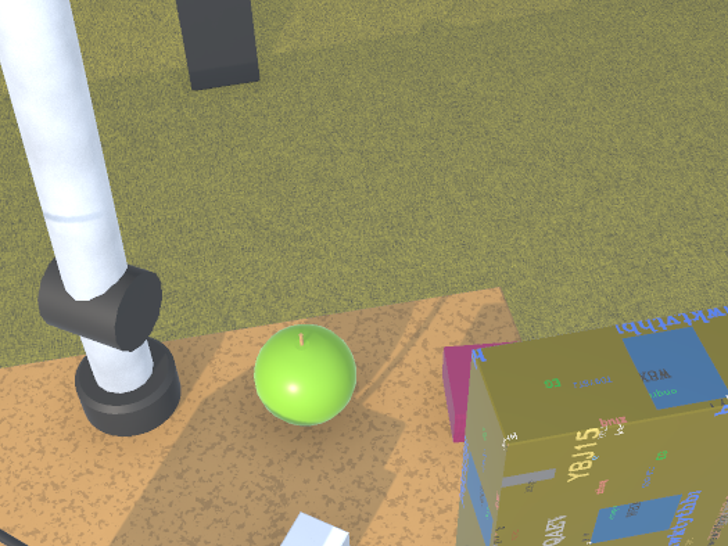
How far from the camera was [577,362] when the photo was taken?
48.8cm

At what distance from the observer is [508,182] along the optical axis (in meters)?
2.239

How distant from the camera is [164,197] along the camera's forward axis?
2.238m

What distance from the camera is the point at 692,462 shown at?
499 mm

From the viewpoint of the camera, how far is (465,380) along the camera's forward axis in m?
0.700

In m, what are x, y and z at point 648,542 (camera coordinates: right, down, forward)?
(0.152, 0.144, 0.552)

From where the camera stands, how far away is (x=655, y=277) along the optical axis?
203.2 centimetres

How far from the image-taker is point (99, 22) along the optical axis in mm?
2735

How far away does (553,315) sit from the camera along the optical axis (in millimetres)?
1972

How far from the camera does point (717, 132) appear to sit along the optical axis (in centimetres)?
233.3
